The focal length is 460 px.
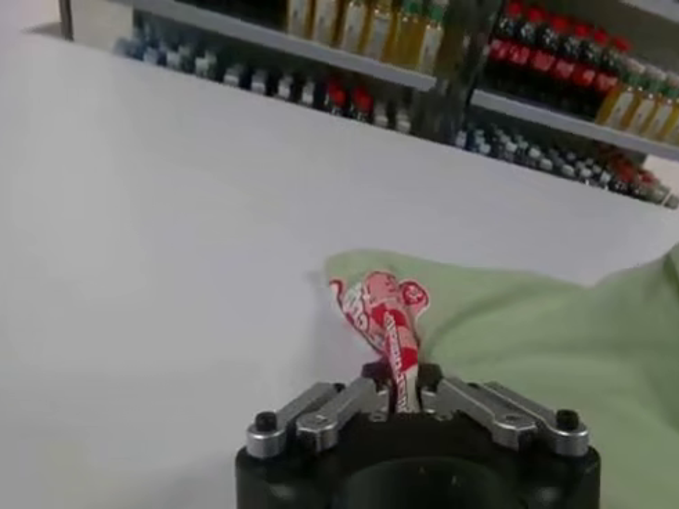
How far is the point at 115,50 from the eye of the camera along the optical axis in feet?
4.191

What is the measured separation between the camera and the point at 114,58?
1.628ft

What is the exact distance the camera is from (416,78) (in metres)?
1.245

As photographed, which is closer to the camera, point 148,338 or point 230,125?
point 148,338

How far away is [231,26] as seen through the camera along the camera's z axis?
1.179 m

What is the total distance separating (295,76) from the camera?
145.0 cm

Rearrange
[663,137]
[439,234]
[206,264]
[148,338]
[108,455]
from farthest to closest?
[663,137]
[439,234]
[206,264]
[148,338]
[108,455]

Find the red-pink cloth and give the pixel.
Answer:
(394,332)

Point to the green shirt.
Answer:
(621, 346)

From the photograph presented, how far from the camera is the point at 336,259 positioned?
0.972ft

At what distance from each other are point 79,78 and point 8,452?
376 mm

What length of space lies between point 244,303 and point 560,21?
1.379 metres

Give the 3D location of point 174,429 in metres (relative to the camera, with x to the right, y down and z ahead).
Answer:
(-0.064, 0.069, 0.182)

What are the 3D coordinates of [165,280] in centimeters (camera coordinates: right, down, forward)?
(-9.1, 1.4, 24.8)

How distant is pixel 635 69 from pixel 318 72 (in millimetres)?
947

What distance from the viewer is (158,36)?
1.412 m

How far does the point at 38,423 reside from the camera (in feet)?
0.565

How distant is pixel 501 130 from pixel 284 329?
1.454 meters

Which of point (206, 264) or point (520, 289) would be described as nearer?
point (206, 264)
